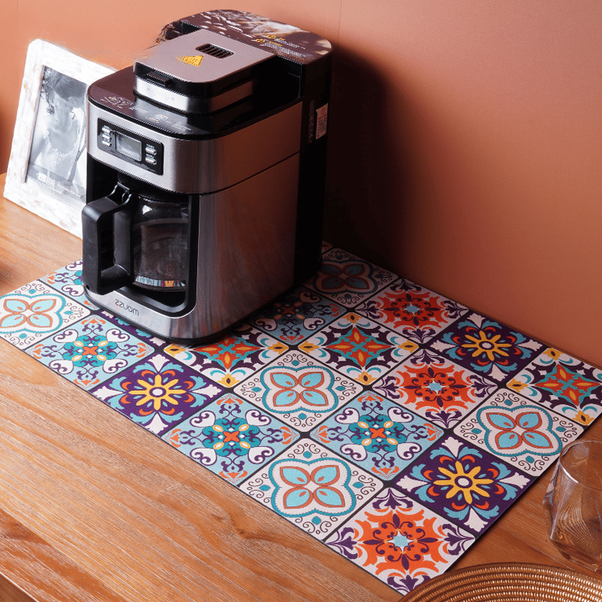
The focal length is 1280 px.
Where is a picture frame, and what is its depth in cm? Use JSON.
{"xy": [52, 135], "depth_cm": 197.1}
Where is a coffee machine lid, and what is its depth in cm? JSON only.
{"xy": [199, 71], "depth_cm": 159.4}
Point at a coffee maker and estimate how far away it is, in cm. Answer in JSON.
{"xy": [206, 173], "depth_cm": 158.1}
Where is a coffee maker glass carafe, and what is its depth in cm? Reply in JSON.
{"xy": [138, 241], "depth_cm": 169.8}
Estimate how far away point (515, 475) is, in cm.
155.7
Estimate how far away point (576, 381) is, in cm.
170.4
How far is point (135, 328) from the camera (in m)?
1.74
